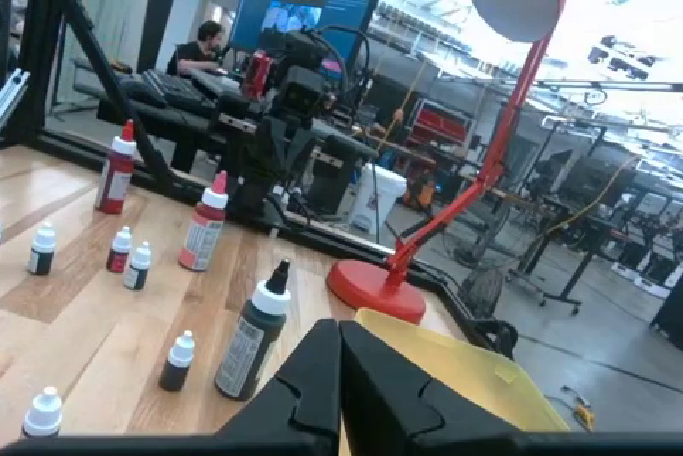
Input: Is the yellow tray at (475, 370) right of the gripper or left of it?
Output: right
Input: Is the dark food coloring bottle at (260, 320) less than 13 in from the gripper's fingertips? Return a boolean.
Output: true
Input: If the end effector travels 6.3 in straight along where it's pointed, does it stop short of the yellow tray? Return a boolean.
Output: true
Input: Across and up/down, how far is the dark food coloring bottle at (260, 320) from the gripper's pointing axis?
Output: 1.3 in left, then 4.2 in down
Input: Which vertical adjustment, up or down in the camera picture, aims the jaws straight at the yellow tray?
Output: down
